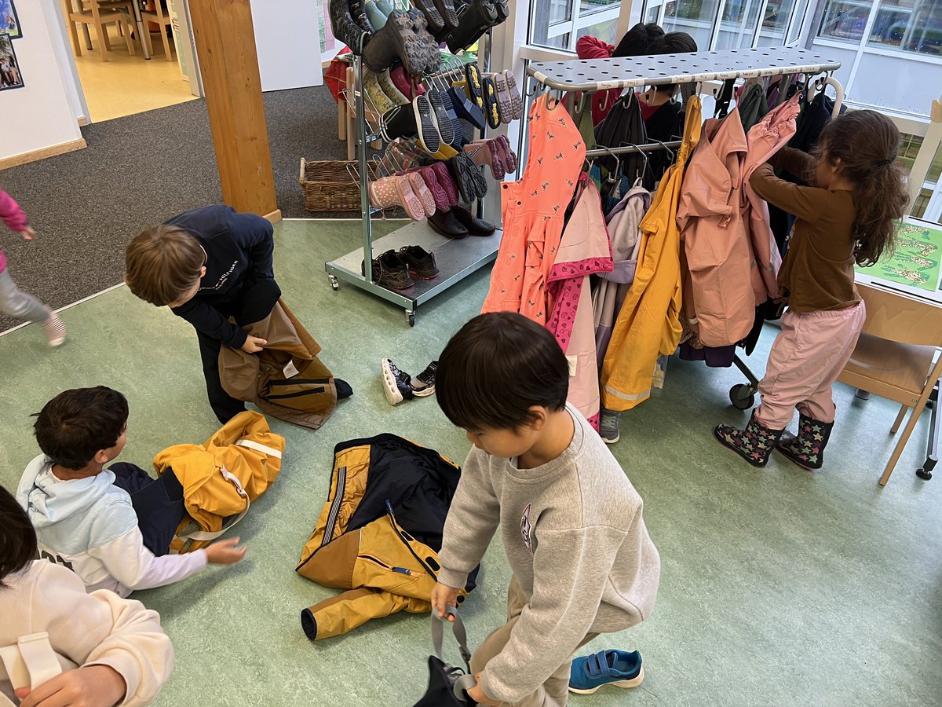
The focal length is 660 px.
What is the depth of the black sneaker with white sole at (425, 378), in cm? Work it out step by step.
Opposite edges: (431, 361), (427, 396)
Physical size ≈ 15.3 cm
Size in the image = √((431 − 427)² + (396 − 361)²) = 35 px
Depth = focal length × physical size ÷ size in the image = 660 × 15.3 ÷ 35 = 288.5 cm
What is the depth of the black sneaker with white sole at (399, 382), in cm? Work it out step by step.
Opposite edges: (387, 358), (395, 405)
Physical size ≈ 20.1 cm
Size in the image = √((395 − 387)² + (405 − 358)²) = 48 px
Depth = focal length × physical size ÷ size in the image = 660 × 20.1 ÷ 48 = 276.4 cm
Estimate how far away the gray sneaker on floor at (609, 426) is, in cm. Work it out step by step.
Opposite edges: (609, 410), (609, 444)
Physical size ≈ 13.7 cm
Size in the image = 444 − 410 = 34 px
Depth = focal length × physical size ÷ size in the image = 660 × 13.7 ÷ 34 = 265.9 cm
